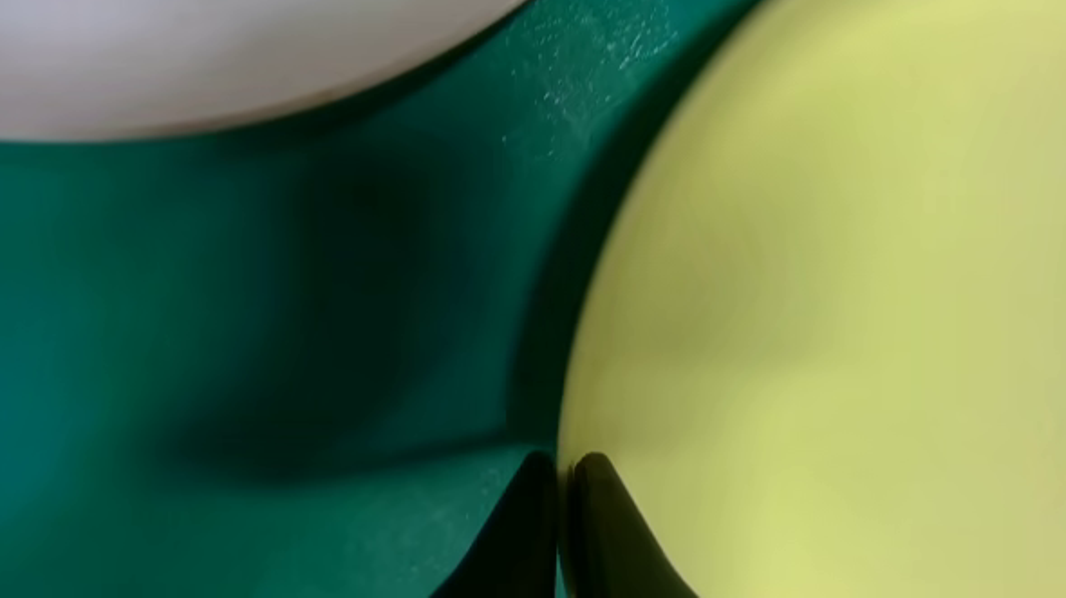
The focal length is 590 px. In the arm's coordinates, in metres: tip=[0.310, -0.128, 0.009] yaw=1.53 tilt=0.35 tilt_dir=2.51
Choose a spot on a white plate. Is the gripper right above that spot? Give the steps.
White plate: pixel (152, 40)
Where the gripper would land: (551, 455)
Gap right in the picture ~ -0.056 m
Gap up in the picture ~ 0.067 m
Picture right, in the arm's axes = (cos(yaw), sin(yaw)) = (cos(1.53), sin(1.53)) = (0.041, 0.999)
Picture up, in the arm's axes = (-sin(yaw), cos(yaw)) = (-0.999, 0.041)
Move = gap right * picture right + gap up * picture up = -0.056 * (0.041, 0.999) + 0.067 * (-0.999, 0.041) = (-0.069, -0.053) m
New position = tip + move = (0.310, -0.128) + (-0.069, -0.053) = (0.241, -0.181) m
Distance to move = sqrt((-0.069)**2 + (-0.053)**2) = 0.087 m
Lined up (within 0.02 m)? 0.087 >= 0.02, so no
